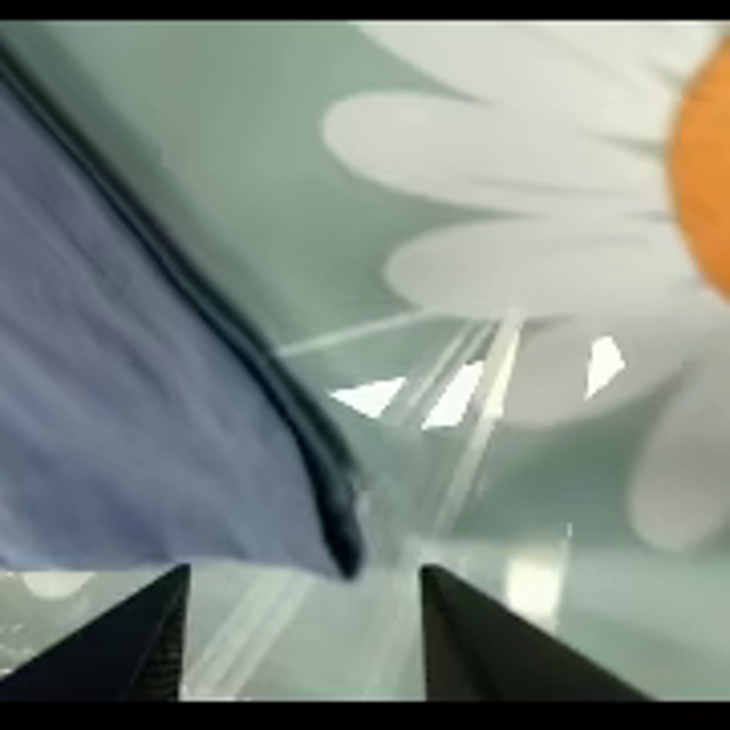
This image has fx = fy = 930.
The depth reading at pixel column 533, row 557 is 7 inches.
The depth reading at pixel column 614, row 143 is 4 inches.
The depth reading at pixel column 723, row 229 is 4 inches.
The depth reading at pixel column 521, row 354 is 6 inches.
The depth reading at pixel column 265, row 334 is 7 inches.
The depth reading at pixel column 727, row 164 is 4 inches.
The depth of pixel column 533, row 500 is 7 inches.
